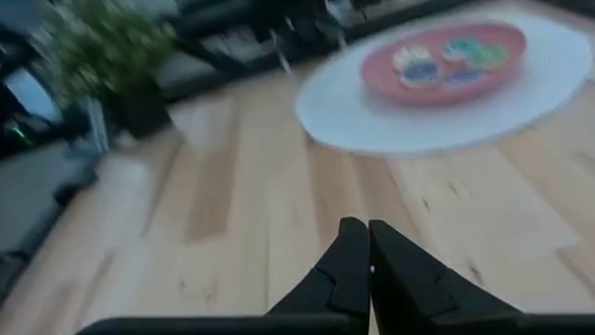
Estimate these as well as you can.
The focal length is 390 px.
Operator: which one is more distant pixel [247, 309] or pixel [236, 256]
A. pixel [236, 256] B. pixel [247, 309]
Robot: A
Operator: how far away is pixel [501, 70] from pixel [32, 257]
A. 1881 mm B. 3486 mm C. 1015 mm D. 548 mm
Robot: D
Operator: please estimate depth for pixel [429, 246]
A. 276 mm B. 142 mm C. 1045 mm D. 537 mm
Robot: A
